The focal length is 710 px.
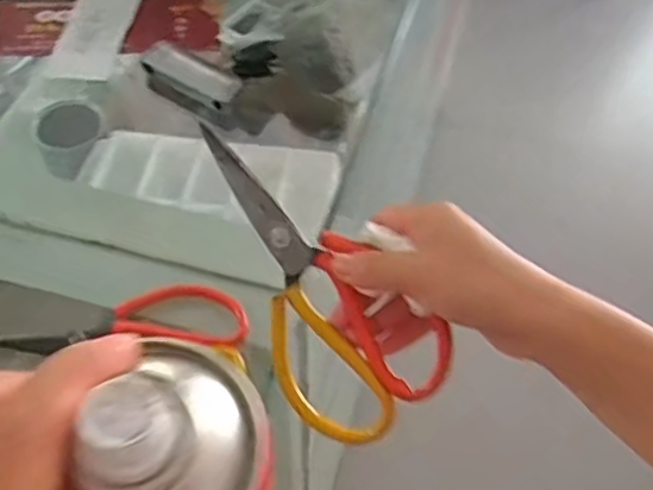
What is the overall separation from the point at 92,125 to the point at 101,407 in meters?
0.778

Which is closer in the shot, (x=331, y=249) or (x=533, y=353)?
(x=533, y=353)

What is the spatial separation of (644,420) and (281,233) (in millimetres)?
208

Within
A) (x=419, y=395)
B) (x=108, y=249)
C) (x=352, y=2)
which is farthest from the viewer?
(x=352, y=2)

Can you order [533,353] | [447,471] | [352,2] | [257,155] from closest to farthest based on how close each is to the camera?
[533,353] < [257,155] < [352,2] < [447,471]

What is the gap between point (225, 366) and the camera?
7.80 inches

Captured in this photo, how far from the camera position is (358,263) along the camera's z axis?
0.366 metres

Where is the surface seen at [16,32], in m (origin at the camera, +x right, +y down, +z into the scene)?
(-0.279, -0.191, 0.655)

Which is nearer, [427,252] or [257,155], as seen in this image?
[427,252]

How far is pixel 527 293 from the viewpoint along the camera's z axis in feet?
1.048

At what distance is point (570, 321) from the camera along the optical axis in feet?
1.013

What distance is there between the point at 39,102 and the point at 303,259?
2.574 feet

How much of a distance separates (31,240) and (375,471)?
870 millimetres

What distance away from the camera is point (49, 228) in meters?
0.523

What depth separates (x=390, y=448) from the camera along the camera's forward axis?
1.228 m

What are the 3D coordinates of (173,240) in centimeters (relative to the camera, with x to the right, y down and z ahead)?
(-11.1, -0.3, 52.2)

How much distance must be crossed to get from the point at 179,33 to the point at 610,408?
500mm

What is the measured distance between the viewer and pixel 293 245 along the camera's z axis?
397 mm

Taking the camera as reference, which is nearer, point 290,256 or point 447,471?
point 290,256

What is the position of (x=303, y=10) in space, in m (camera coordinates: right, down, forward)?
(-0.034, -0.354, 1.072)

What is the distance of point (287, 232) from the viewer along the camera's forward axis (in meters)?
0.398

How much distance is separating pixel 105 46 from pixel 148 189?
0.143 m

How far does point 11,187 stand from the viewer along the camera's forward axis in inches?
22.16
